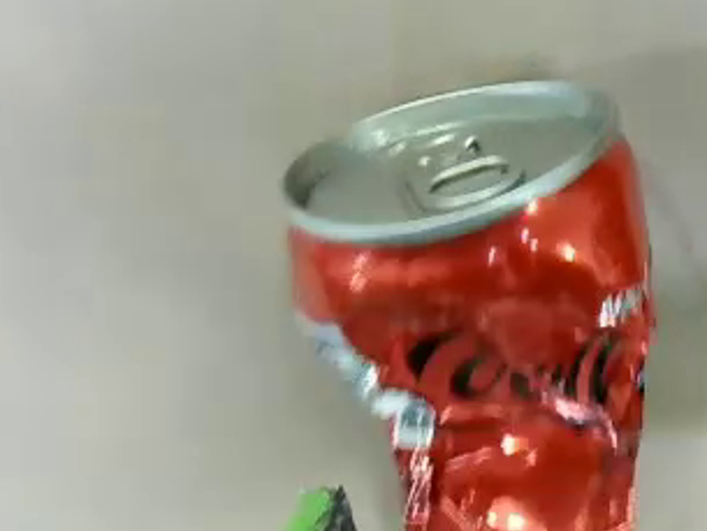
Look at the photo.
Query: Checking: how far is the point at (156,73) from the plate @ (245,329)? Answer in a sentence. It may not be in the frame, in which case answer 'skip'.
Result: skip
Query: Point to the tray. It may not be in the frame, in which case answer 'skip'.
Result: skip
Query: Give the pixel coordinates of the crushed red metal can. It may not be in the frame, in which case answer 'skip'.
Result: (497,395)
